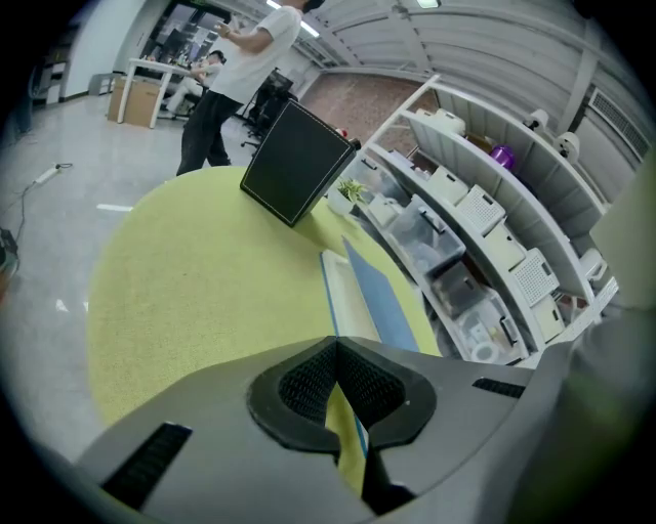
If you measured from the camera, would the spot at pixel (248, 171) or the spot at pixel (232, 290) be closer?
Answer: the spot at pixel (232, 290)
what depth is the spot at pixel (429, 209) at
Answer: 79 cm
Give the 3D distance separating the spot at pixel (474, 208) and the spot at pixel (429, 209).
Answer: 31 cm
